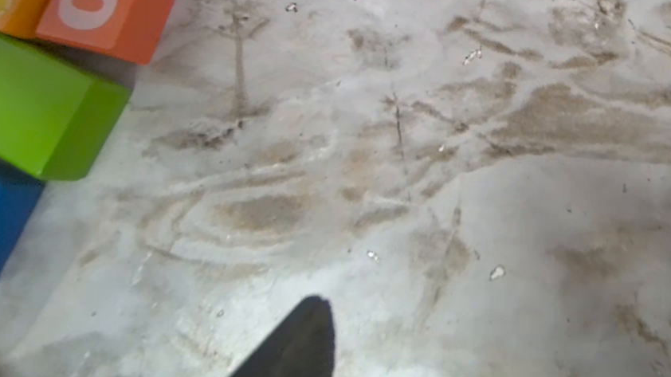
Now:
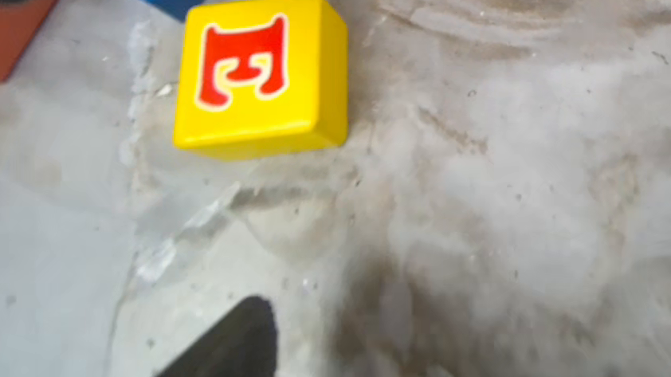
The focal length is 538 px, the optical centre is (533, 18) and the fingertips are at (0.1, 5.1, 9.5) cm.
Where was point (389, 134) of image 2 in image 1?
[155, 361]
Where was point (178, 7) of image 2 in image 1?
out of view
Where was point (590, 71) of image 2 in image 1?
[315, 277]
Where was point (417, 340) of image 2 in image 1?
out of view
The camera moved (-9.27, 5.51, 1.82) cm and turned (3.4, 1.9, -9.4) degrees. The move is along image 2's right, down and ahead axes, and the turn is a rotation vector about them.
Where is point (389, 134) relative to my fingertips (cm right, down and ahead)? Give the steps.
In image 1: (155, 361)
Lens distortion: small
With the camera's turn undone = (155, 361) rotated by (-3.4, -1.9, 9.4) degrees = (55, 344)
Disparity in x = 55 - 389 = -334 px
Pixels from centre = 55 - 533 = -478 px
Depth = (focal length × move right - pixels from centre × move ahead) / disparity = (538 × (-9.27) - (-478) × 1.82) / (-334) = (-4987.26 - (-869.96)) / (-334) = -4117.3 / (-334) = 12.3 cm
Right of the camera ≈ -3.3 cm
Down from the camera ≈ 2.5 cm
Offset = (right, down, depth) - fingertips = (-3.3, 2.5, 12.3) - (0.1, 5.1, 9.5) = (-3.4, -2.6, 2.8) cm
Between the fingers? no
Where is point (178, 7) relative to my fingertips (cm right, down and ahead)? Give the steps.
In image 1: out of view, so can't triangulate
Estimated depth ≈ 12.9 cm
Right of the camera = (x - centre x) × depth / focal length = (178 - 533) × 12.9 / 538 = -8.5 cm
Down from the camera = (y - centre y) × depth / focal length = (7 - 18) × 12.9 / 538 = -0.3 cm
Offset = (right, down, depth) - fingertips = (-8.5, -0.3, 12.9) - (0.1, 5.1, 9.5) = (-8.6, -5.4, 3.4) cm
Between the fingers? no
